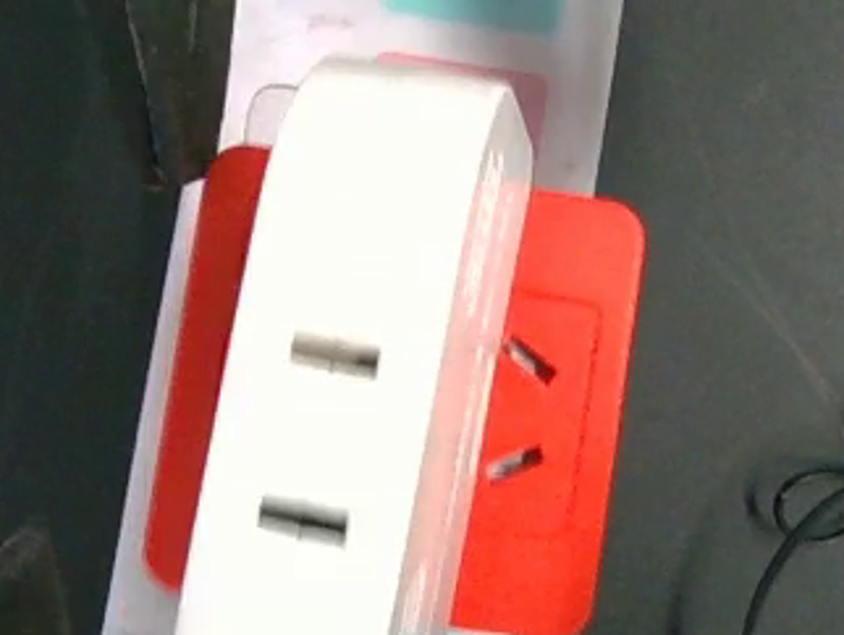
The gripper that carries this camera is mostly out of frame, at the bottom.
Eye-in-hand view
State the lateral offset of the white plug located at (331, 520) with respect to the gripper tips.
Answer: Left: 1.5 cm.
